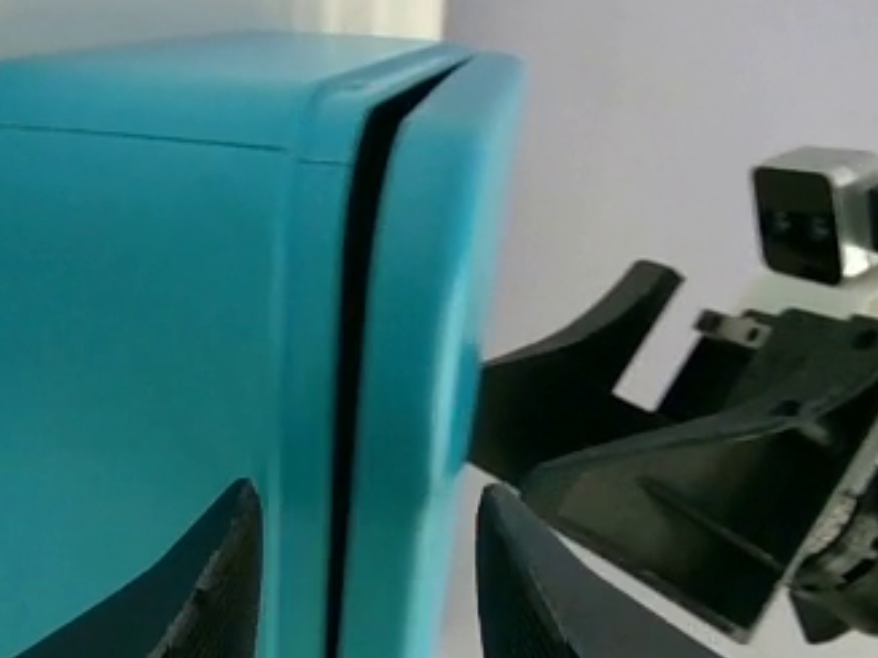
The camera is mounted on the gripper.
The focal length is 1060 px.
left or right of the jaws: the teal rounded-square plastic box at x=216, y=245
left
Distance from the jaw tips to the teal rounded-square plastic box along the approach axis in cm? Digits only.
2.5
